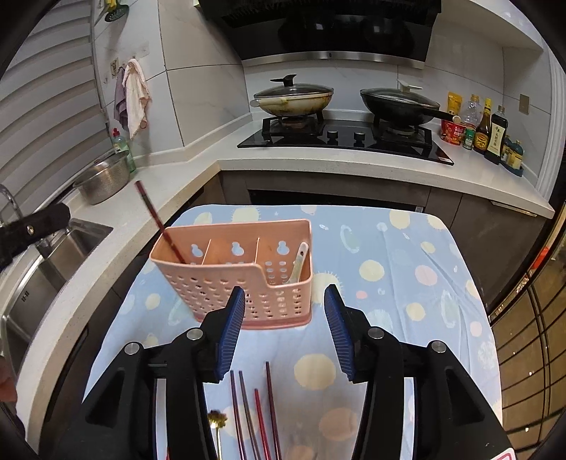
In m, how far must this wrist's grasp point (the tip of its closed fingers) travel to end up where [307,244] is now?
0.14

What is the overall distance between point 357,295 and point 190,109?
0.80m

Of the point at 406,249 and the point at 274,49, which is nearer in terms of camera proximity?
the point at 406,249

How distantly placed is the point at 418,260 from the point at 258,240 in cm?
30.2

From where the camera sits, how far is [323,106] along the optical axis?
72.3 centimetres

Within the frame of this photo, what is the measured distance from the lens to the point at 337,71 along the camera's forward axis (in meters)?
0.81

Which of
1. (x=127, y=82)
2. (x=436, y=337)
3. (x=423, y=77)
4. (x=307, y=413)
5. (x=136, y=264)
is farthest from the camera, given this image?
(x=423, y=77)

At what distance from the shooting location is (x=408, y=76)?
0.71 meters

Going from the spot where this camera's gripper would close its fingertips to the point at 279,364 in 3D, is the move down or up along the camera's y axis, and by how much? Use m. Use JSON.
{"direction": "down", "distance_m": 0.131}

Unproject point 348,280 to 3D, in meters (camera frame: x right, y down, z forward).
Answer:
(0.105, 0.070, 0.348)

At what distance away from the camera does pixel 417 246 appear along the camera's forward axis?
0.38 m

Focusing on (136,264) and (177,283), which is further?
(136,264)

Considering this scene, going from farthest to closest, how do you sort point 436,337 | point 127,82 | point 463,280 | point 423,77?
1. point 423,77
2. point 127,82
3. point 463,280
4. point 436,337

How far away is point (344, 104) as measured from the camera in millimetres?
921

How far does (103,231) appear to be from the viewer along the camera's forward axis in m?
0.44

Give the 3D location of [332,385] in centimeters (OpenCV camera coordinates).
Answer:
(6.0, 18.6, 22.6)

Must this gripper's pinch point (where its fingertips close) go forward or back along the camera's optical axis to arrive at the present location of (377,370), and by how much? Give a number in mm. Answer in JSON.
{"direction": "back", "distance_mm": 72}

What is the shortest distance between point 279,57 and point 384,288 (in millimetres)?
1066

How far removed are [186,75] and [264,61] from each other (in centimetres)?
45.0

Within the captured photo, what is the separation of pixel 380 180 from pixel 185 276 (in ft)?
1.81

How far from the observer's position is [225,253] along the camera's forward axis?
0.28 meters

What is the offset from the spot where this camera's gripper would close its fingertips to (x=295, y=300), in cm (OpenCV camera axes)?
(1.2, 3.8, 12.4)

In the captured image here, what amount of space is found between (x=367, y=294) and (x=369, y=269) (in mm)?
53

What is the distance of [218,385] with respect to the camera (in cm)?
23.3

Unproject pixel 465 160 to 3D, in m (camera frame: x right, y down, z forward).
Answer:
(0.671, -0.287, 0.569)

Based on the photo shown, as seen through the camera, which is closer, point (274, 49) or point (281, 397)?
point (281, 397)

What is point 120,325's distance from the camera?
0.30 metres
